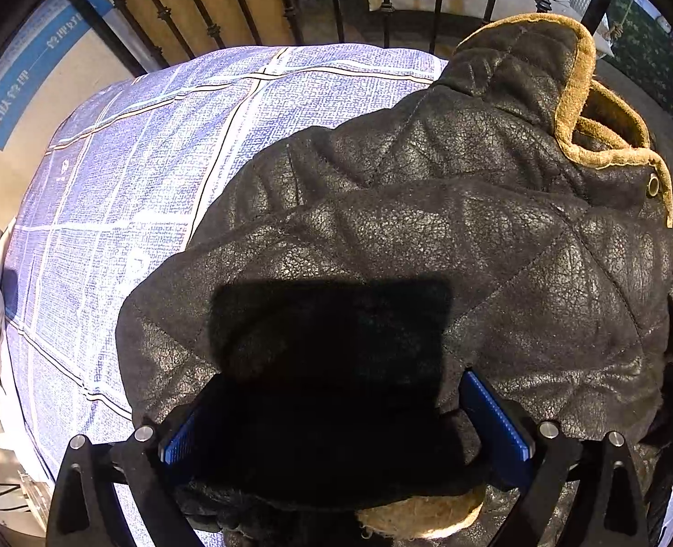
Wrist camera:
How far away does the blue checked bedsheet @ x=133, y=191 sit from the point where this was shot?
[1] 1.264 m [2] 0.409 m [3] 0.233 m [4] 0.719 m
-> 3
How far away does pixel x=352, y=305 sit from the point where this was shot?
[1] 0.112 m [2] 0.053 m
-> 1
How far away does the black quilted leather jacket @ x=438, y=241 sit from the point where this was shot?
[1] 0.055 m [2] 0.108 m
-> 2
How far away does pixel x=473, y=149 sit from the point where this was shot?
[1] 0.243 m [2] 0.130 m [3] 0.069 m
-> 2
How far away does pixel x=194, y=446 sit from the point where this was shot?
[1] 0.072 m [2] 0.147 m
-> 1
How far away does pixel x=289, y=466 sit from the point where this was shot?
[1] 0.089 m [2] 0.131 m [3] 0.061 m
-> 1
